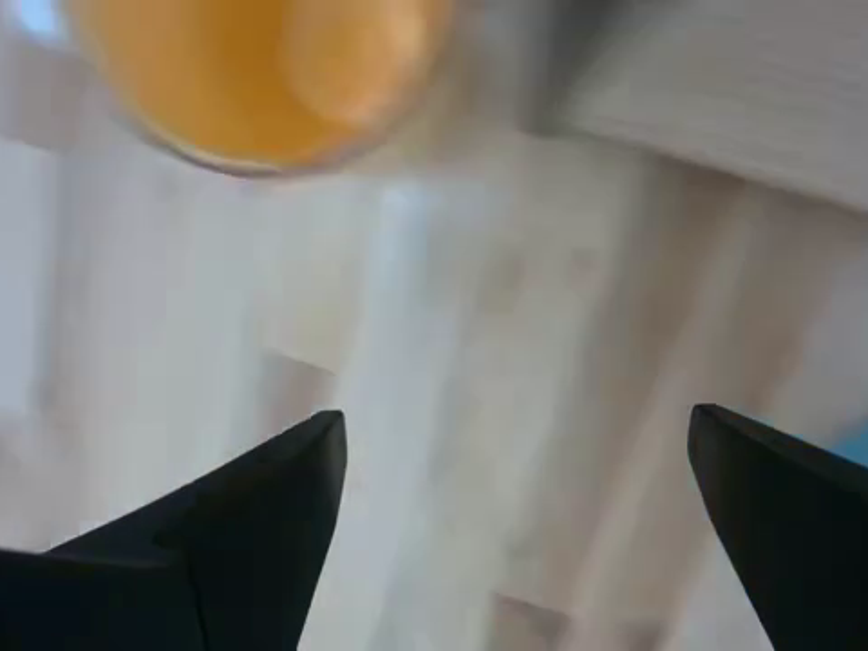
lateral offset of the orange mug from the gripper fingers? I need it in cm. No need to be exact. 6cm left
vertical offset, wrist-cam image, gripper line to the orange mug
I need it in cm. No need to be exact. 7cm up
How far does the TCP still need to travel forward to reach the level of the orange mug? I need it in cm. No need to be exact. roughly 5cm
